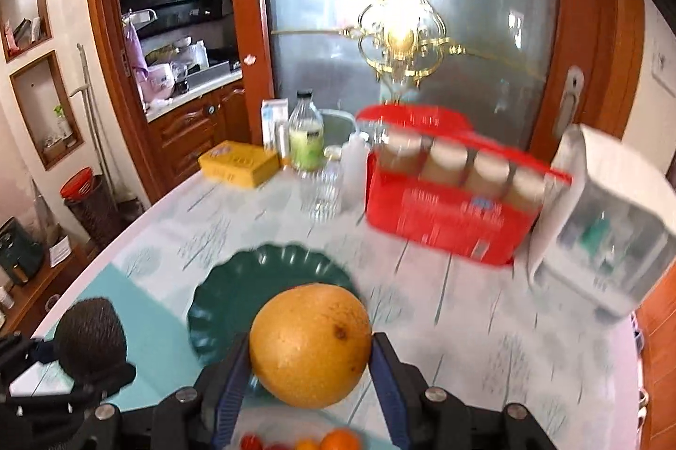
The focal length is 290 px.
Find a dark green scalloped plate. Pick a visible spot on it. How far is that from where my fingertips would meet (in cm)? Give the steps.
Where the fingertips would meet: at (312, 343), depth ≈ 12.9 cm
Dark green scalloped plate: at (232, 295), depth ≈ 42.2 cm
Forward = object depth - fingertip depth = 42.2 - 12.9 = 29.3 cm
Right of the fingertips ≈ -11.9 cm
Down from the fingertips ≈ 1.2 cm
Distance = √(forward² + right² + down²) = √(29.3² + (-11.9)² + 1.2²) = 31.6 cm
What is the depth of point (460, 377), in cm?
32.7
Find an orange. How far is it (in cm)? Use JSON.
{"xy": [341, 446], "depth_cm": 25.5}
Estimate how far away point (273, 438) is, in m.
0.29
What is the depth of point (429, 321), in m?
0.39
